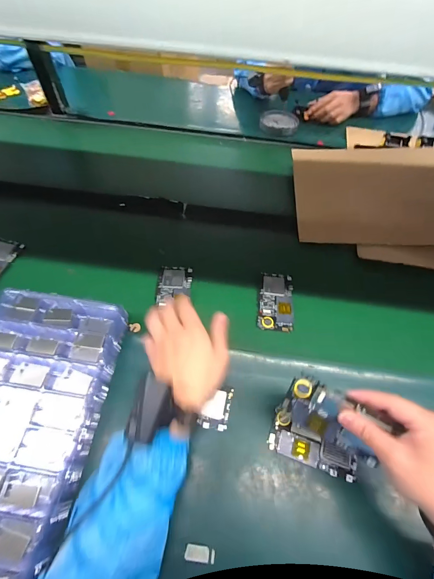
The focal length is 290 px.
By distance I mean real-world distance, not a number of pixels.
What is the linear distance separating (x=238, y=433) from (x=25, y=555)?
28.3 cm

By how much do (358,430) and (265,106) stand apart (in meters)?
1.135

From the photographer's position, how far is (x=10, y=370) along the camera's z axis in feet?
1.421

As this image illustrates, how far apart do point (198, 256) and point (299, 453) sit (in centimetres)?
42.1

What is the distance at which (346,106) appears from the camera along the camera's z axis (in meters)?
0.883

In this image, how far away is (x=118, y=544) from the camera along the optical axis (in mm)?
279

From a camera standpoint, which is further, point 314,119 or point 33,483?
point 314,119

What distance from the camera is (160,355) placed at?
1.245ft

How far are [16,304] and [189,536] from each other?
435 millimetres

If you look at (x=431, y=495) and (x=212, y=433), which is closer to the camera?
(x=431, y=495)

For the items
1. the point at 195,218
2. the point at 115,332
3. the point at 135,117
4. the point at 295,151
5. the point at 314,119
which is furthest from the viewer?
the point at 135,117

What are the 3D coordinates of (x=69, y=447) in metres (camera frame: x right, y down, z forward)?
(-0.190, 0.203, 0.379)

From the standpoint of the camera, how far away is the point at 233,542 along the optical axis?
37.7 cm

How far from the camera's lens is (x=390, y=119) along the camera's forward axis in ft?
3.387

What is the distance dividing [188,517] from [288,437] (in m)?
0.171

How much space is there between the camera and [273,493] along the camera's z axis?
1.315 feet

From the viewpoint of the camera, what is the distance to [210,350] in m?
0.374

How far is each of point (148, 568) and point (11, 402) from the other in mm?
272

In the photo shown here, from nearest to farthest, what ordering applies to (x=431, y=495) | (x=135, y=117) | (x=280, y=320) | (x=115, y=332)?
(x=431, y=495), (x=115, y=332), (x=280, y=320), (x=135, y=117)

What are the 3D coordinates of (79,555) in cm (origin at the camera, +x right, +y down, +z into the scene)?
(-12.9, 25.0, 27.6)

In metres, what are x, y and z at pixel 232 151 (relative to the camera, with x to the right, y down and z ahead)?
(0.045, -0.413, 0.884)

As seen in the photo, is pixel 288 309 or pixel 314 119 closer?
pixel 288 309

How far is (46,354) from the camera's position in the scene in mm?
445
